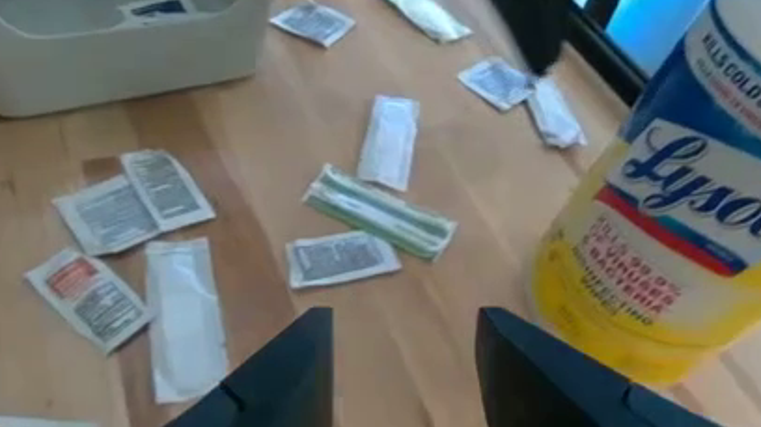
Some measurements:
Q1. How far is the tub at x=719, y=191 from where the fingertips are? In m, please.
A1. About 0.168 metres.

